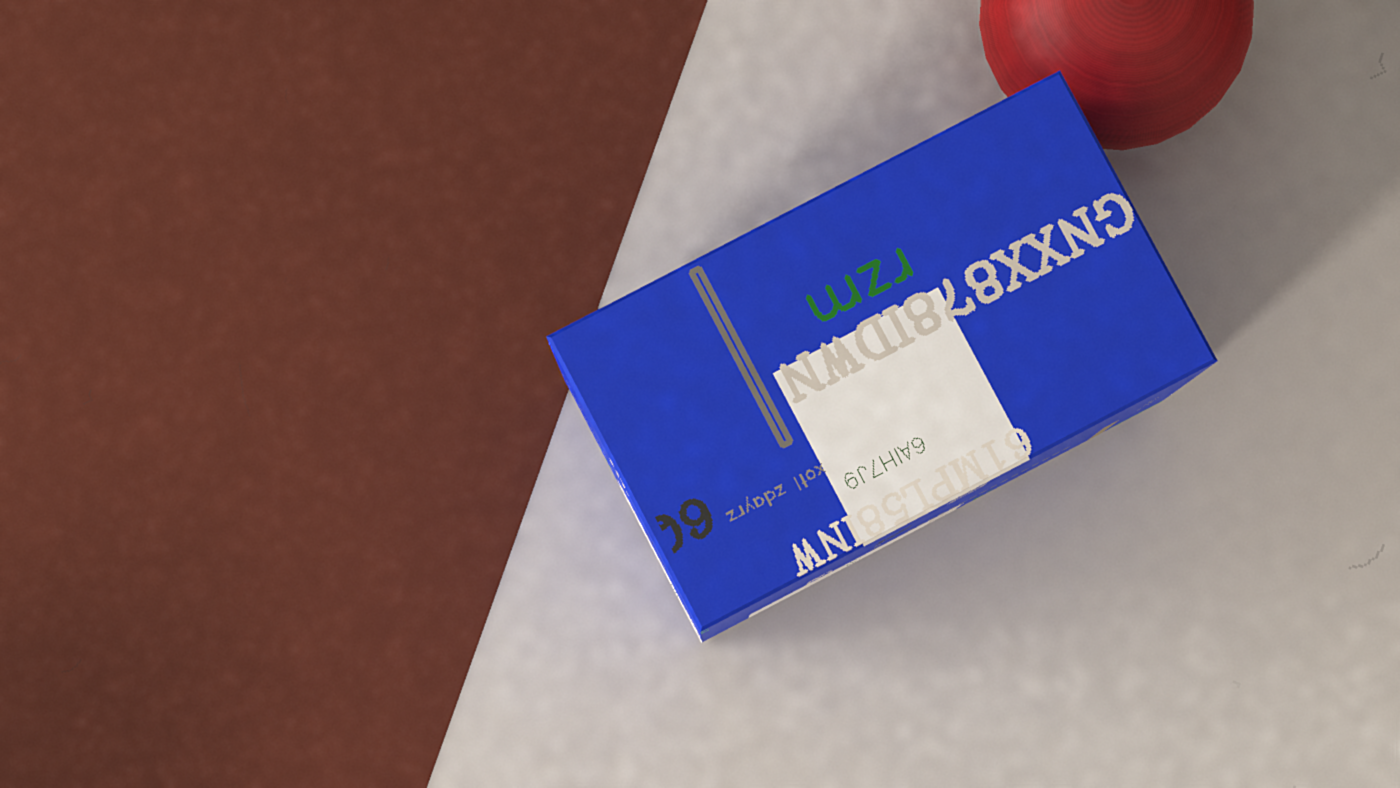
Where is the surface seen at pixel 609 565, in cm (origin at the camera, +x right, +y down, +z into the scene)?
(-2.1, 4.0, 75.4)

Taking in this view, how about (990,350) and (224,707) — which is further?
(224,707)

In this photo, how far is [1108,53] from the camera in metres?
0.711

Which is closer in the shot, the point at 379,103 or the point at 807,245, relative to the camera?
the point at 807,245

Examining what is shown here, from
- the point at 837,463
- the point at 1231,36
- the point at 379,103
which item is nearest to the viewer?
the point at 837,463

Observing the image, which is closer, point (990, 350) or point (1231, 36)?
point (990, 350)

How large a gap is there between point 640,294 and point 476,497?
102mm

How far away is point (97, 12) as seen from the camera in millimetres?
768

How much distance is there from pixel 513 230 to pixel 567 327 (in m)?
0.094

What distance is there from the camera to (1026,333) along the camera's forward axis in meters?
0.673

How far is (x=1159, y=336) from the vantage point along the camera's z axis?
672 mm

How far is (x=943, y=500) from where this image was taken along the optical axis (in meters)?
0.669

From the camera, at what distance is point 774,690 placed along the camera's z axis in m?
0.751

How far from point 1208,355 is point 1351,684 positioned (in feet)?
0.391

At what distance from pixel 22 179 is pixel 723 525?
0.208 metres

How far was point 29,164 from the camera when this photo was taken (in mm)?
765

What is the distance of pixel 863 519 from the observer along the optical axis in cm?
66.9

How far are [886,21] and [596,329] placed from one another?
5.45 inches

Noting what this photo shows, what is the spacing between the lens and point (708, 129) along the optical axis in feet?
2.510

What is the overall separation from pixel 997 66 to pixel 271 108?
0.571ft

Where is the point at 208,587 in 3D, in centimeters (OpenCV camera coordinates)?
(-11.6, 4.6, 75.4)

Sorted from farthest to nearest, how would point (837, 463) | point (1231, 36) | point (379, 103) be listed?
1. point (379, 103)
2. point (1231, 36)
3. point (837, 463)

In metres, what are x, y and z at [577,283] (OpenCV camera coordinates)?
(-0.029, -0.026, 0.761)
